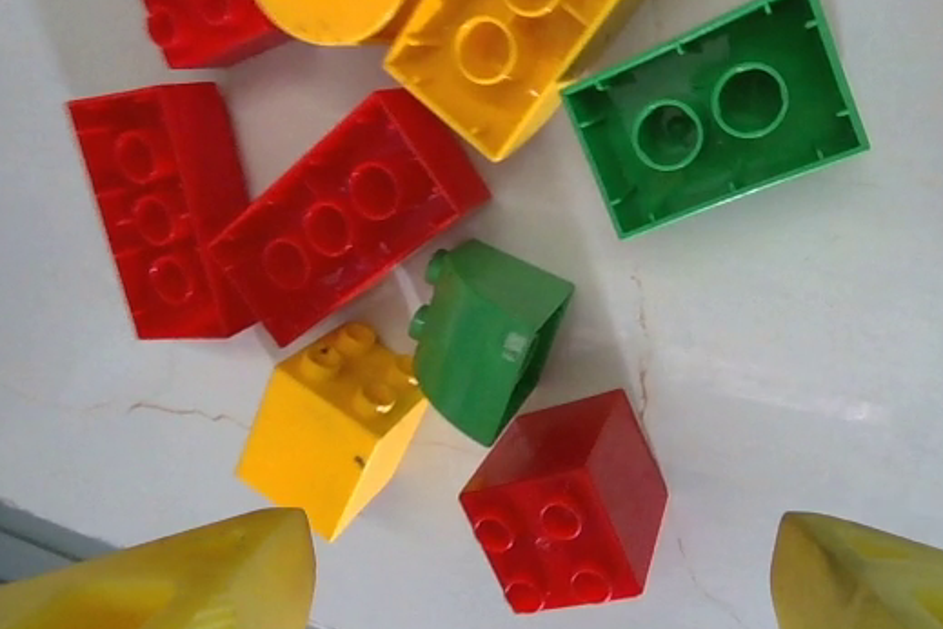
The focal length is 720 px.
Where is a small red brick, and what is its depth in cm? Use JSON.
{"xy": [565, 500], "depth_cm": 14.4}
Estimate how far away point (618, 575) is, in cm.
14.7
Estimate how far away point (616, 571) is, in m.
0.146
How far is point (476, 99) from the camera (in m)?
0.145
